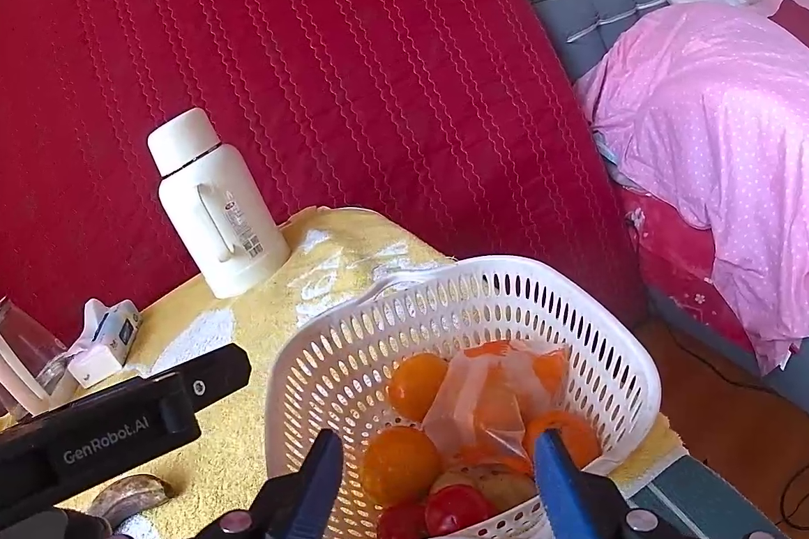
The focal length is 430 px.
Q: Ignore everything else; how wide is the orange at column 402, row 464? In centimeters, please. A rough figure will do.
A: 4
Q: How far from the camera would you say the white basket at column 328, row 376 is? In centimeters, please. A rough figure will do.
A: 25
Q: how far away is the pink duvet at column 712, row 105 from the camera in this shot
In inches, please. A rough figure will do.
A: 27
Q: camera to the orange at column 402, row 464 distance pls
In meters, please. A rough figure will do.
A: 0.19
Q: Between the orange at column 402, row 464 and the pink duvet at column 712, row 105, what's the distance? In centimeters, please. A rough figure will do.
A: 98
